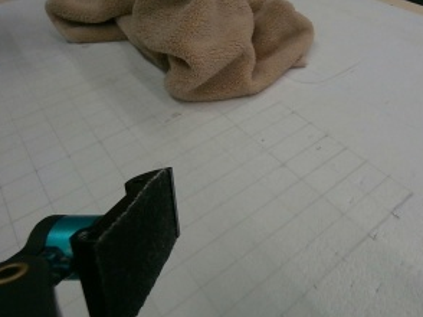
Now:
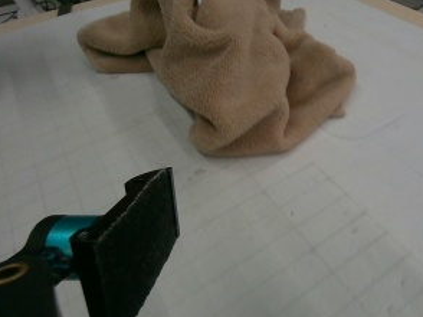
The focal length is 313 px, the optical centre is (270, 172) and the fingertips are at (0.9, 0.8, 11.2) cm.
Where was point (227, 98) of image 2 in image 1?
[198, 39]
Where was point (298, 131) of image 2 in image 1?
[265, 76]
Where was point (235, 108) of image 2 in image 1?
[206, 48]
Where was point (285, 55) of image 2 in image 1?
[249, 9]
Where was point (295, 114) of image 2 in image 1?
[261, 63]
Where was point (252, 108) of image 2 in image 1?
[222, 49]
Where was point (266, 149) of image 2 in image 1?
[237, 91]
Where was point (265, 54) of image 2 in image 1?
[230, 5]
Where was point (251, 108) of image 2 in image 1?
[220, 49]
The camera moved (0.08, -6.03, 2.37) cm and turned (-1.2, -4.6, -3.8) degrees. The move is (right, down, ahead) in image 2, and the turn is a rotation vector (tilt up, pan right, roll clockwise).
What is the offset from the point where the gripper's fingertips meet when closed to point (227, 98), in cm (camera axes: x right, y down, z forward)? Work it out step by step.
Match in image 1: (198, 39)
Lens distortion: small
Without the rotation = (198, 39) rotated by (1.2, 4.6, 3.8) degrees = (233, 29)
Disparity in y = 29 - 98 = -69 px
Pixels from centre = 29 - 172 = -143 px
Depth = (focal length * move down - pixels from centre * move ahead) / disparity = (313 * (-6.03) - (-143) * 2.37) / (-69) = (-1887.39 - (-338.91)) / (-69) = -1548.48 / (-69) = 22.4 cm
Right of the camera = (x - centre x) * depth / focal length = (227 - 270) * 22.4 / 313 = -3.1 cm
Down from the camera = (y - centre y) * depth / focal length = (98 - 172) * 22.4 / 313 = -5.3 cm
Offset = (right, down, depth) - fingertips = (-3.1, -5.3, 22.4) - (0.9, 0.8, 11.2) = (-4.0, -6.1, 11.2) cm
Between the fingers? no
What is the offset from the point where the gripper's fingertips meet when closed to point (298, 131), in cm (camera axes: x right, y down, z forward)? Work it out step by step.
Match in image 1: (265, 76)
Lens distortion: small
Without the rotation = (265, 76) rotated by (1.2, 4.6, 3.8) degrees = (297, 69)
Disparity in y = 69 - 131 = -62 px
Pixels from centre = 69 - 172 = -103 px
Depth = (focal length * move down - pixels from centre * move ahead) / disparity = (313 * (-6.03) - (-103) * 2.37) / (-62) = (-1887.39 - (-244.11)) / (-62) = -1643.28 / (-62) = 26.5 cm
Right of the camera = (x - centre x) * depth / focal length = (298 - 270) * 26.5 / 313 = 2.4 cm
Down from the camera = (y - centre y) * depth / focal length = (131 - 172) * 26.5 / 313 = -3.5 cm
Offset = (right, down, depth) - fingertips = (2.4, -3.5, 26.5) - (0.9, 0.8, 11.2) = (1.5, -4.3, 15.3) cm
Between the fingers? no
